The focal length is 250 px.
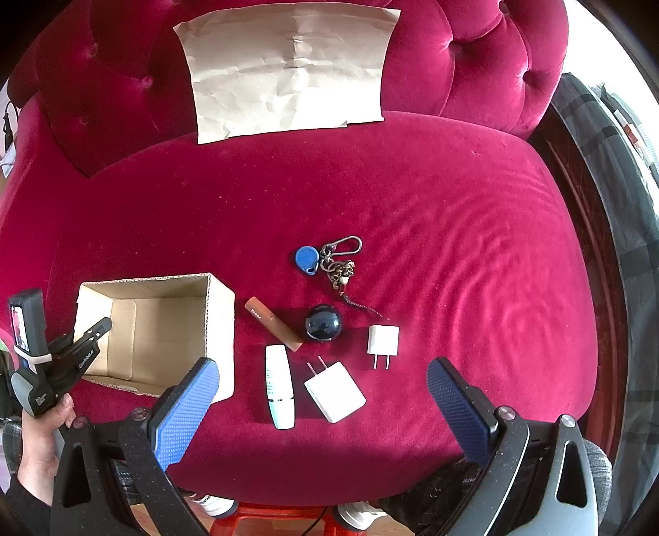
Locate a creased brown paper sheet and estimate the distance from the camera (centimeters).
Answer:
(288, 69), 29.4 centimeters

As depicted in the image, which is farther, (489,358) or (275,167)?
(275,167)

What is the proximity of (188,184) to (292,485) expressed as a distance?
440mm

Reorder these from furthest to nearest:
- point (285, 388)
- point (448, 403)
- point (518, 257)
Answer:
point (518, 257)
point (285, 388)
point (448, 403)

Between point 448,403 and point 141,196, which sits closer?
point 448,403

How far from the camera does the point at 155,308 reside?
0.912 ft

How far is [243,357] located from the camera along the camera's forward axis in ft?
0.86

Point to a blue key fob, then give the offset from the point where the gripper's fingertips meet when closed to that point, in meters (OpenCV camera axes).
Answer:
(307,260), offset (-0.021, -0.062, 0.161)

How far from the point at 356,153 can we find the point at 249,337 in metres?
0.30

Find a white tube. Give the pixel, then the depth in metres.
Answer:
(279, 385), 0.235 metres

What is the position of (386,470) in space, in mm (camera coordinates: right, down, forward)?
(71, 212, 222)

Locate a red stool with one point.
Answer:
(268, 512)

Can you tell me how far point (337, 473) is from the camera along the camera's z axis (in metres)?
0.22

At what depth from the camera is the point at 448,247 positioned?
0.992ft

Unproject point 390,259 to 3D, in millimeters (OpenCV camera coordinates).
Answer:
(80, -29, 298)

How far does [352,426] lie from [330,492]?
0.09 metres

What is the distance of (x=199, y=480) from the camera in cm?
21.2

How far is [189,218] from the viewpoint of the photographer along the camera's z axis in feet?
1.03

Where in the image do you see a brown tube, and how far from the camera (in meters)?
[271, 324], 0.265 meters

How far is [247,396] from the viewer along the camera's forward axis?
24.9 cm

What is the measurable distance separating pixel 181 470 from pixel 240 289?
0.25m

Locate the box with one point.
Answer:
(220, 330)

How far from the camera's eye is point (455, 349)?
0.26 meters
